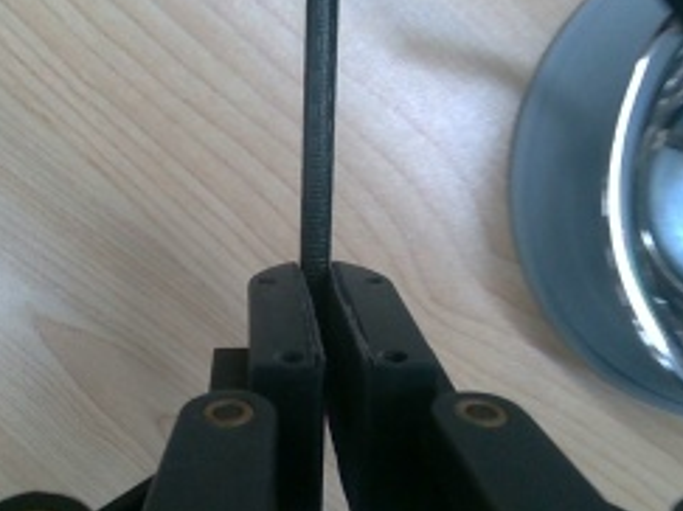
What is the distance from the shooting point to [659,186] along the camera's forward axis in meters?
0.20

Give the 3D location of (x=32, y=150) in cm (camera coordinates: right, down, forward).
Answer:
(-10.6, -3.6, 19.9)

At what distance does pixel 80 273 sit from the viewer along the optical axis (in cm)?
20.3

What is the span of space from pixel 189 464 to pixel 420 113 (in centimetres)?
16.2

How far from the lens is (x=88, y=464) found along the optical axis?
0.684 ft

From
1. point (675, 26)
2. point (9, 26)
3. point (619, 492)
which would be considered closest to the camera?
point (675, 26)

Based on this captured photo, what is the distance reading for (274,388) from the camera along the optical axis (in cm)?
7.8

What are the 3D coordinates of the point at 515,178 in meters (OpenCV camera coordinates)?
(0.054, -0.024, 0.203)

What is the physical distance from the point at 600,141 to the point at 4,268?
0.20 metres

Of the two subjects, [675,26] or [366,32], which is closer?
[675,26]

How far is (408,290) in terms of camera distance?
8.21 inches

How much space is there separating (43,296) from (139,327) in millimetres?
36

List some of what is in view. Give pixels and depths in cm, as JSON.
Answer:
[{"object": "grey disc", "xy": [566, 200], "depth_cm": 20.4}]

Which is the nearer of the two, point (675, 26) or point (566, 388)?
point (675, 26)

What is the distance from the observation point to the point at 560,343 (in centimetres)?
21.2

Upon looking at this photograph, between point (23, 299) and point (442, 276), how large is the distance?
0.14 metres

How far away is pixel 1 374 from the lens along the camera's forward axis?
0.671 ft

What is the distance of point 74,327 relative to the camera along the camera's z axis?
0.670ft
